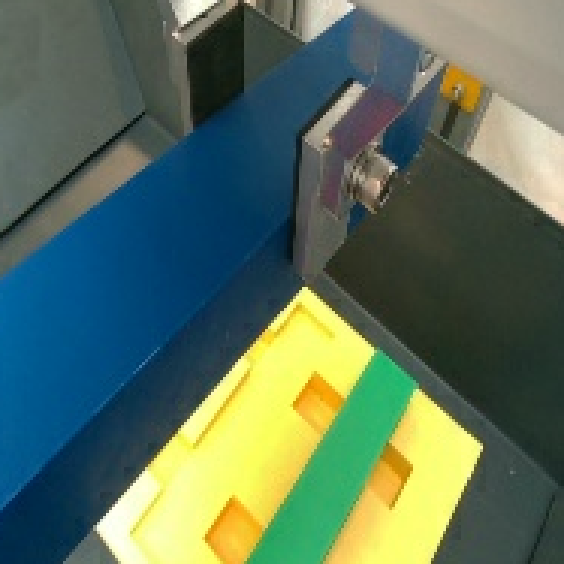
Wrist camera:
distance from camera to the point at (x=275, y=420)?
374 millimetres.
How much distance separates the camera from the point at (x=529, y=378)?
413 millimetres.
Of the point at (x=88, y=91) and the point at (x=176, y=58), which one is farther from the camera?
The point at (x=88, y=91).
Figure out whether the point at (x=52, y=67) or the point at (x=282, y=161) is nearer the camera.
The point at (x=282, y=161).
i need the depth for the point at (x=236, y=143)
150 millimetres.
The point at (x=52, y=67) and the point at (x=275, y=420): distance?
392 millimetres.
